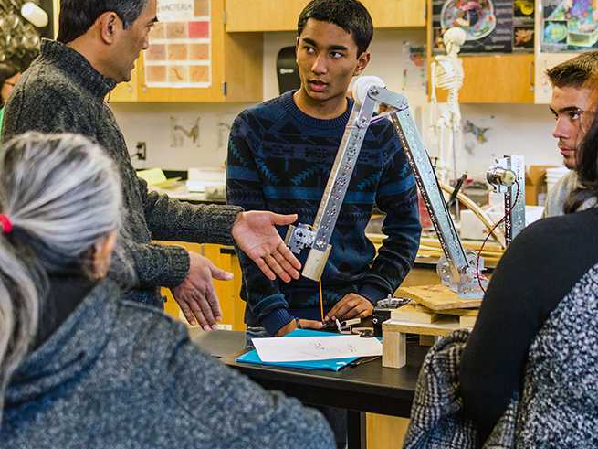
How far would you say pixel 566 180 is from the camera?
2.81 metres

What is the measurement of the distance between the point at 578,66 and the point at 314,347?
110 centimetres

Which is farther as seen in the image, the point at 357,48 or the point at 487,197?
the point at 487,197

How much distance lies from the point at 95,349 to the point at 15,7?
5073 millimetres

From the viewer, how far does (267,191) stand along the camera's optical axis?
8.85 feet

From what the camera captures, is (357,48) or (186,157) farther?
(186,157)

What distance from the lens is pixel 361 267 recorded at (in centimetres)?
275

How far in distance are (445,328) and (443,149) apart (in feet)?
7.37

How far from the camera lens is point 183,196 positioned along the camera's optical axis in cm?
520

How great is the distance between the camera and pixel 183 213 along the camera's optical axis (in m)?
2.51

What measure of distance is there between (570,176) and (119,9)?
1.30 metres

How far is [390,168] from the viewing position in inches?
109

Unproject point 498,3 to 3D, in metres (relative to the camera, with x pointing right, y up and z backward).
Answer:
(0.89, 0.99, -4.56)

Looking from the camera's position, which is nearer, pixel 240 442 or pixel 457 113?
pixel 240 442

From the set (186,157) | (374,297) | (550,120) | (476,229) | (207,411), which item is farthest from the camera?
(186,157)

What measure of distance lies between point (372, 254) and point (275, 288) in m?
0.33

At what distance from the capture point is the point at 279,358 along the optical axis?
2.11 metres

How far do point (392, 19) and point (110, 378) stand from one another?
372cm

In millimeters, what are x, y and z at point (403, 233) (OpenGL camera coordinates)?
(285, -25, -2815)

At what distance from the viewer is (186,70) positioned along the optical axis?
5.28 meters

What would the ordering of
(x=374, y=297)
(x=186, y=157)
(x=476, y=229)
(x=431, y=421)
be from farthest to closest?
(x=186, y=157) > (x=476, y=229) > (x=374, y=297) > (x=431, y=421)

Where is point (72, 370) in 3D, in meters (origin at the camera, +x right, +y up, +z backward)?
(-0.27, -0.18, -1.25)

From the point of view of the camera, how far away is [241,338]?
235 cm
